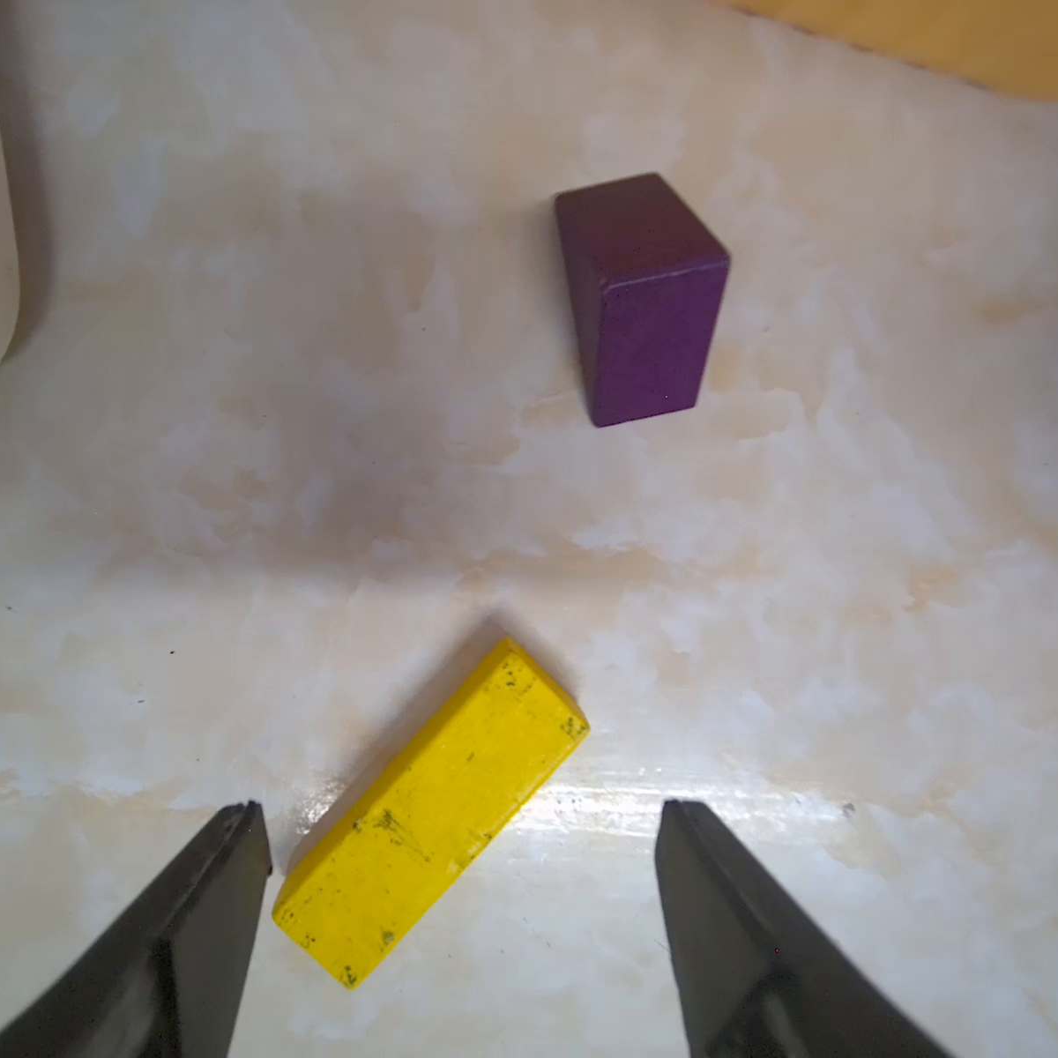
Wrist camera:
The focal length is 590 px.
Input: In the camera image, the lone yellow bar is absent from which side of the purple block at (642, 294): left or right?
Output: Right.
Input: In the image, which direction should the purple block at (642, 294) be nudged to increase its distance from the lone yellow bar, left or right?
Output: Right.
